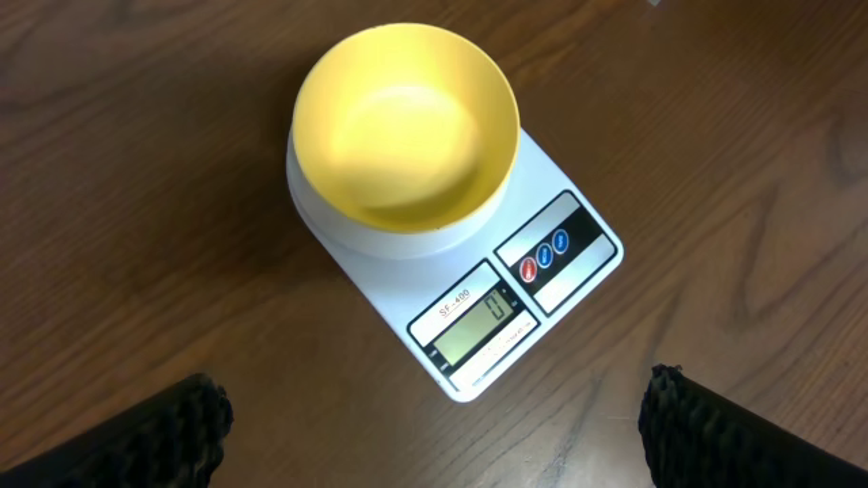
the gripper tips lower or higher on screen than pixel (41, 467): higher
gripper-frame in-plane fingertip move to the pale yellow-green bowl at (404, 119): 2.1 cm left; 2.0 cm up
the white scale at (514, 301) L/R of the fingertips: right
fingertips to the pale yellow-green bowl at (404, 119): 21.6 cm
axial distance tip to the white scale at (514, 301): 16.5 cm
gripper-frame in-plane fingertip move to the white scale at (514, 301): 4.9 cm right; 8.3 cm down
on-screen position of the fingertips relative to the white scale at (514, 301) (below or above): below
